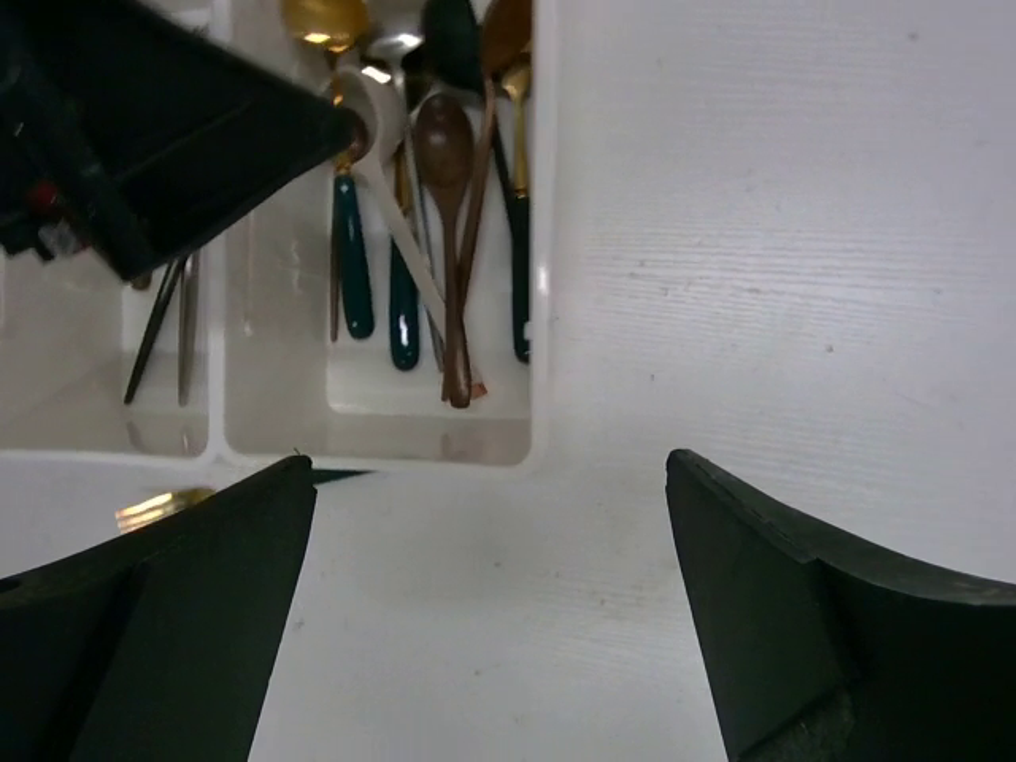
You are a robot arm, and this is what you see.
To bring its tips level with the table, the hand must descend 186 millimeters.
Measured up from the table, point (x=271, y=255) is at 62 millimeters.
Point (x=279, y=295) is 54 millimeters above the table.
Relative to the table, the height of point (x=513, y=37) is 44 millimeters.
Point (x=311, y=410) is 26 millimeters above the table.
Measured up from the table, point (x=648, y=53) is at 0 millimeters.
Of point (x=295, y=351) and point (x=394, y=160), point (x=394, y=160) is lower.
